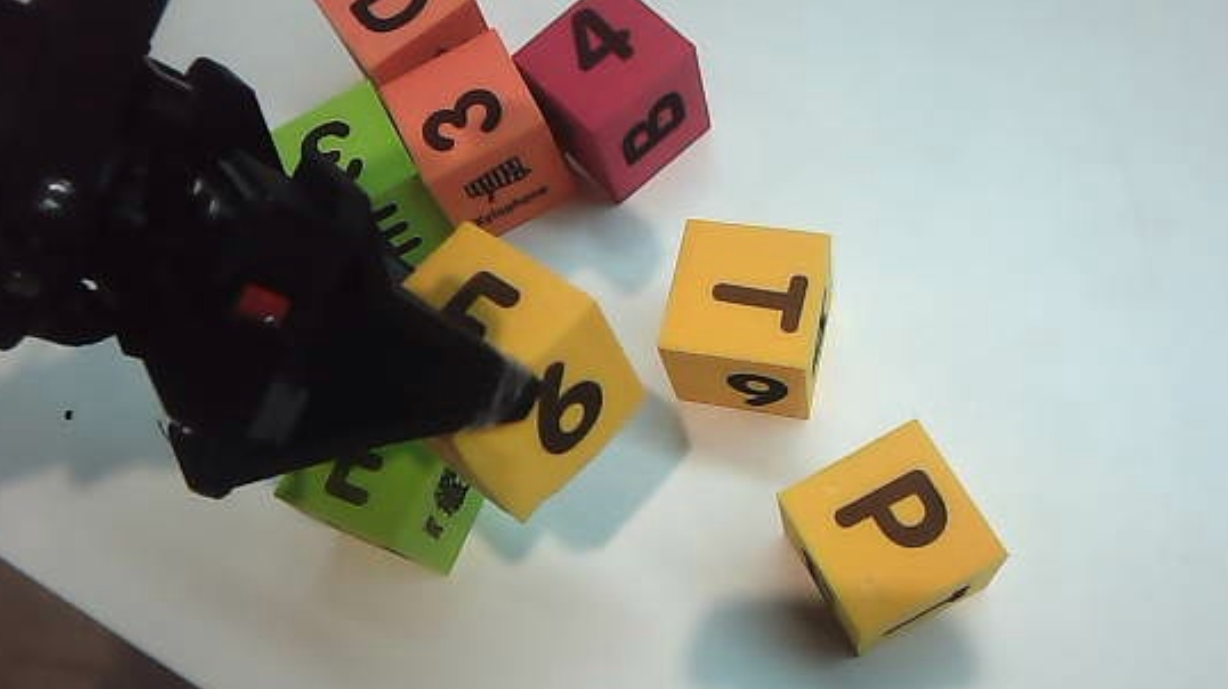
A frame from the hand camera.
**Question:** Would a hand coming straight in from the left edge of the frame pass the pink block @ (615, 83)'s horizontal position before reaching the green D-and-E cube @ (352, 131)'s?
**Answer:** no

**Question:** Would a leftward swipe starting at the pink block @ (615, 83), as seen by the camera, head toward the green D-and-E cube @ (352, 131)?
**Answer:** yes

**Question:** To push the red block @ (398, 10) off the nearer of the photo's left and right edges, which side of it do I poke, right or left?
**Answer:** right

